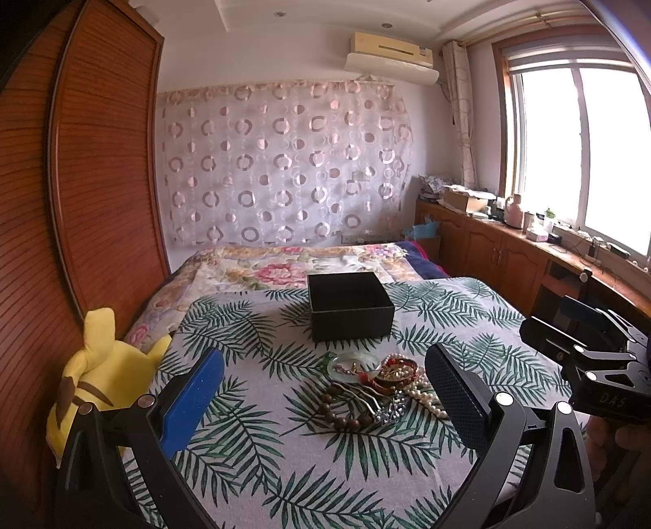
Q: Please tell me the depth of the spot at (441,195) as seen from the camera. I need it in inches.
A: 77.9 in
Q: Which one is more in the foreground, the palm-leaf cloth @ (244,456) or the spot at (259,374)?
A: The palm-leaf cloth @ (244,456)
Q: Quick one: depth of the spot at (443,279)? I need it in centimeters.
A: 56.6 cm
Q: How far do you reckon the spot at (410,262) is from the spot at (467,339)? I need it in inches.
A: 42.7 in
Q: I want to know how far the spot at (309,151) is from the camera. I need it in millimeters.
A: 1959 mm
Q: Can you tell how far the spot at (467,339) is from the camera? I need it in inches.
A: 14.4 in
